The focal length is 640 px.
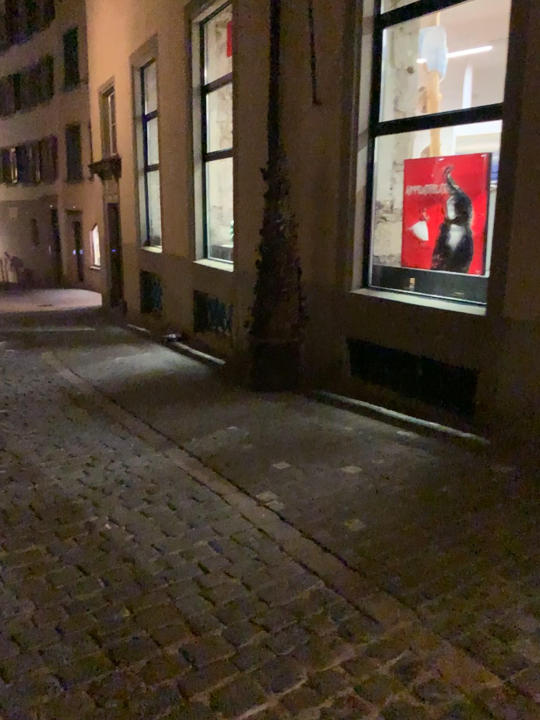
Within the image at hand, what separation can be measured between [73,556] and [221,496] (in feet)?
3.17

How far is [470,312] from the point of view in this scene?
15.0 ft

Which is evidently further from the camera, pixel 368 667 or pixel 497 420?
pixel 497 420

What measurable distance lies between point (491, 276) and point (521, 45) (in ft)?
4.80

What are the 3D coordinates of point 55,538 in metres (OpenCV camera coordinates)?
(-1.01, 0.83, 2.99)

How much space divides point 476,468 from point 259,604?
1.81m

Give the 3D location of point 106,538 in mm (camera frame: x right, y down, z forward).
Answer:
(-771, 841, 3017)

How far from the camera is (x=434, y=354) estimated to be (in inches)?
191

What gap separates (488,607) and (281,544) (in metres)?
0.96

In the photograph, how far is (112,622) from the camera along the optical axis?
2.34 meters

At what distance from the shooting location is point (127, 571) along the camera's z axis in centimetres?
271

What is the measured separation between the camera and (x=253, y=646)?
2.25 metres

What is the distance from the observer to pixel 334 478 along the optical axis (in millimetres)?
3740

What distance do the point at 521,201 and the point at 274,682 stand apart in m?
3.25

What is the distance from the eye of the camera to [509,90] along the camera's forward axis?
4.03 m

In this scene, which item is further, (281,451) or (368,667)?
(281,451)

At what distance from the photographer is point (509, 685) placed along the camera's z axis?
80.9 inches

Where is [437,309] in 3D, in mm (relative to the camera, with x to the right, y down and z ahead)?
(1257, -378, 4772)

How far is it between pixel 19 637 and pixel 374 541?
156 cm

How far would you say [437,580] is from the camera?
8.65 ft
